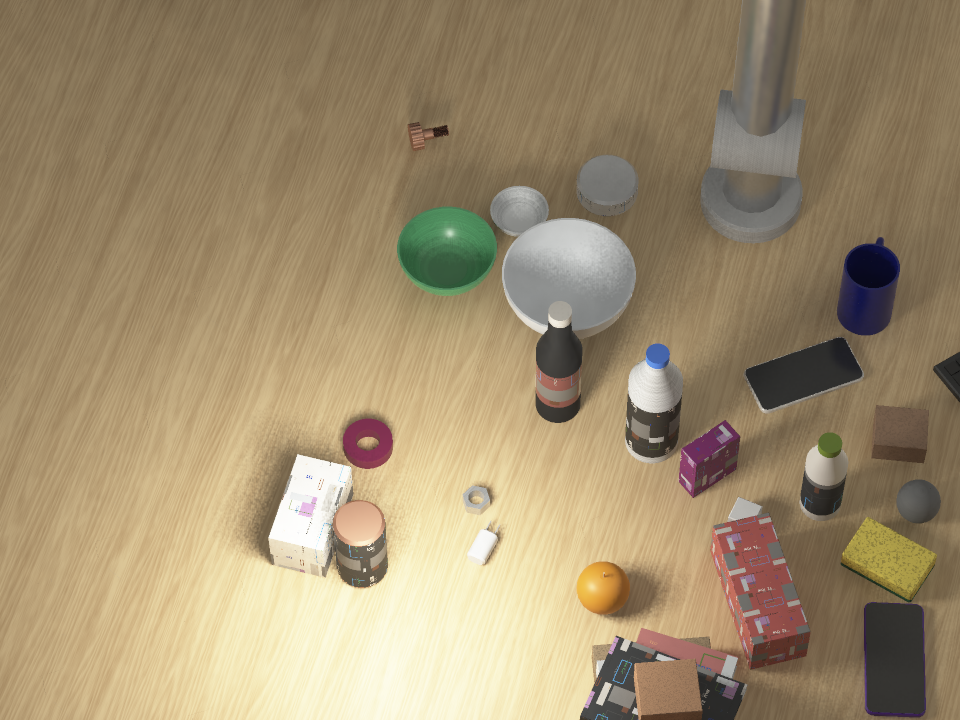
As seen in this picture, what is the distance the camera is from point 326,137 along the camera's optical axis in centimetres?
453.3

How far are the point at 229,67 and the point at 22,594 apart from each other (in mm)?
868

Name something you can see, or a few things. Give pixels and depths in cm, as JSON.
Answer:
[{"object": "ball", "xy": [918, 501], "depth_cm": 416.4}, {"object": "sponge", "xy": [888, 559], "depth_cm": 414.8}]

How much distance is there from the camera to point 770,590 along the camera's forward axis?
408.0cm

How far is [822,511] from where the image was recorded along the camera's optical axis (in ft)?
13.741

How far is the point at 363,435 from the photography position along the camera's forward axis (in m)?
4.276

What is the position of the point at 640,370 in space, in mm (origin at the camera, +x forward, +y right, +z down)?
(4120, 204, 13)

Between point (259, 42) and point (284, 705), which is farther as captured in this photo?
point (259, 42)

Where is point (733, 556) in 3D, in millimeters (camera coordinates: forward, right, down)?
(4105, 321, 249)

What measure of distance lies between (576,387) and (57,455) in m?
0.689

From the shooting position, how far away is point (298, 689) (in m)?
4.092

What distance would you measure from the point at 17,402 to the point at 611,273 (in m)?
0.815

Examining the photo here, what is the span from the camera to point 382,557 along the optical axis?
13.525 ft

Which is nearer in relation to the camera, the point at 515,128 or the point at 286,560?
the point at 286,560

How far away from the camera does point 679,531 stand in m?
4.205

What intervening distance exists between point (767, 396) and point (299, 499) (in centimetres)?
64.4

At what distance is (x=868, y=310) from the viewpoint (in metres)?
4.303

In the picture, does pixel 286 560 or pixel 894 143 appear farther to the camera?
pixel 894 143
